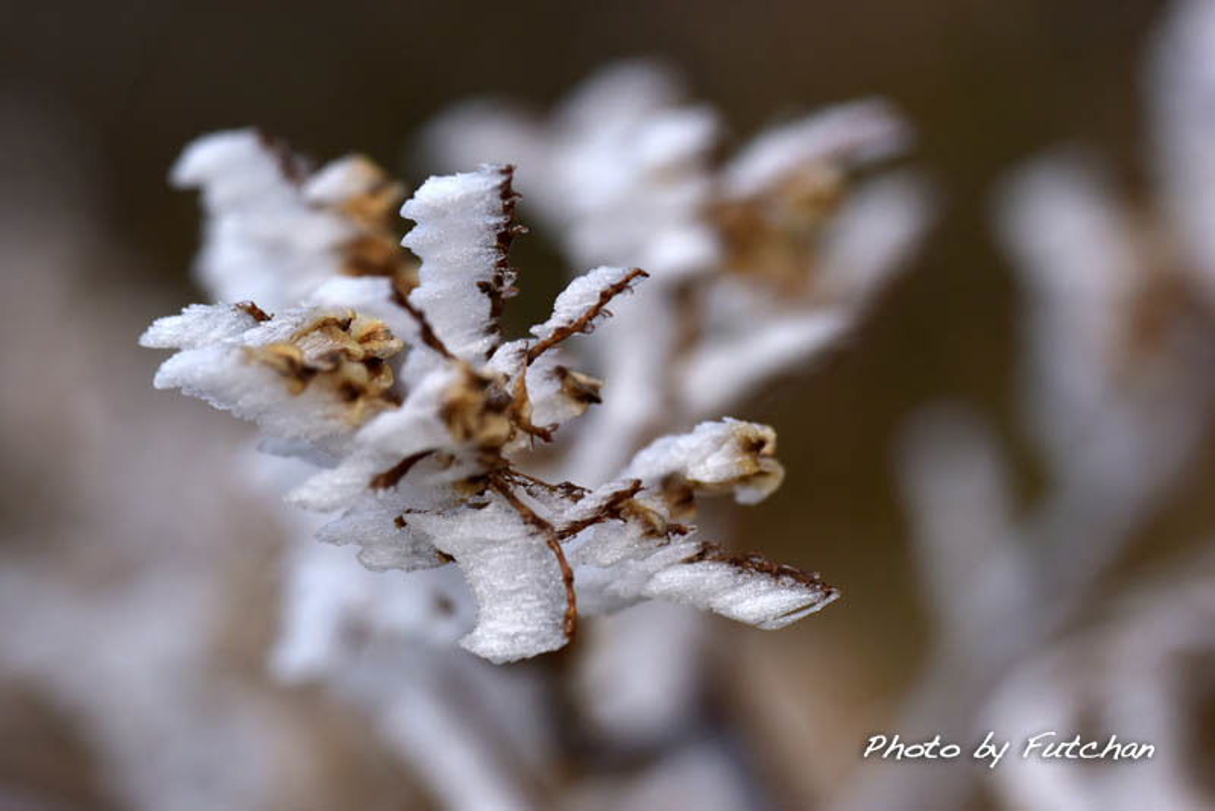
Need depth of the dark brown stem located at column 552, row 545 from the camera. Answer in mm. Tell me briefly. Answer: The camera is 121 millimetres from the dark brown stem located at column 552, row 545.
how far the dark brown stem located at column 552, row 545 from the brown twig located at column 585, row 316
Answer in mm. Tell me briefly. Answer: Approximately 14 millimetres.
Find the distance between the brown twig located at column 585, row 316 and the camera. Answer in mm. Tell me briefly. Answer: It's roughly 120 millimetres from the lens.
